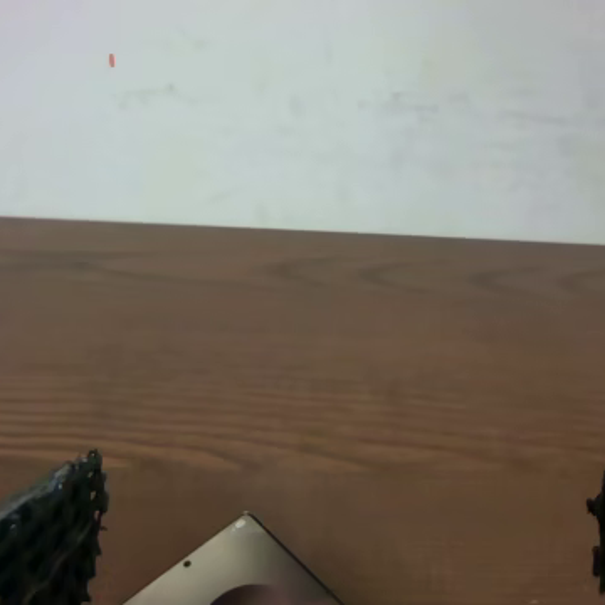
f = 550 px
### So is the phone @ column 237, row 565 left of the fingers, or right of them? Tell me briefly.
Should be left.

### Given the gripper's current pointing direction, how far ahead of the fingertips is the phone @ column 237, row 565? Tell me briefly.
10.2 cm more.

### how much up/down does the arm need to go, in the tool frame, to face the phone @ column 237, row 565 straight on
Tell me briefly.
Moving 14.7 cm down aligns it.

